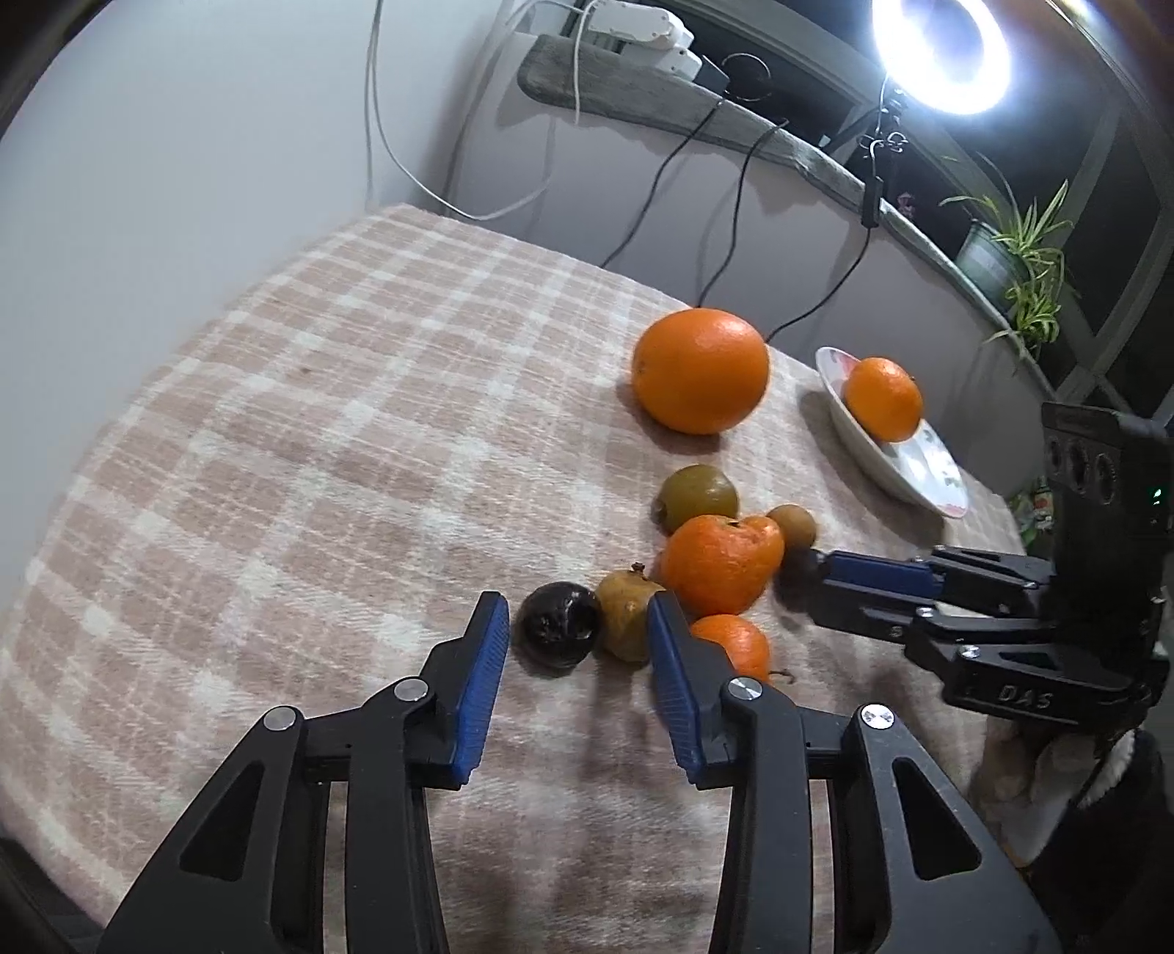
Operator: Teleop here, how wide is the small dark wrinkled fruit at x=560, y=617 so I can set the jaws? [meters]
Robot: 0.023 metres
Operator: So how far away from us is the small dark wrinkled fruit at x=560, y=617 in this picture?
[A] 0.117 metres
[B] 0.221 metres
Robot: A
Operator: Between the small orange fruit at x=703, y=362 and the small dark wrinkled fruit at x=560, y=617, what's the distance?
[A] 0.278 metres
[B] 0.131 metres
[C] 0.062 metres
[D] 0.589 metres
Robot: B
